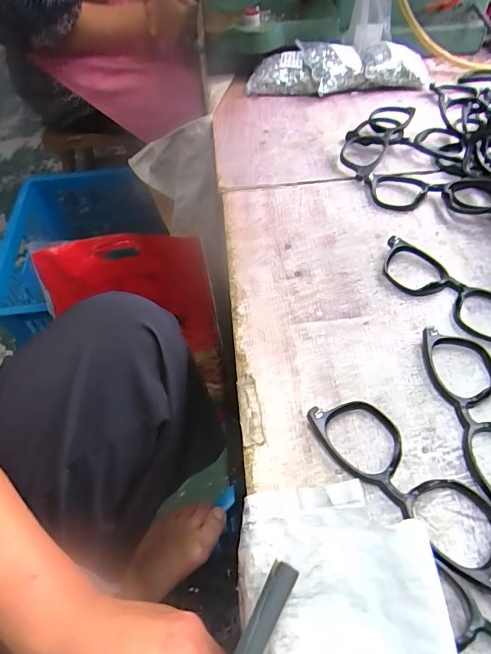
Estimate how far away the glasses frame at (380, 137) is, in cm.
49.4
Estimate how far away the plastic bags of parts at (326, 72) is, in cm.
59.1
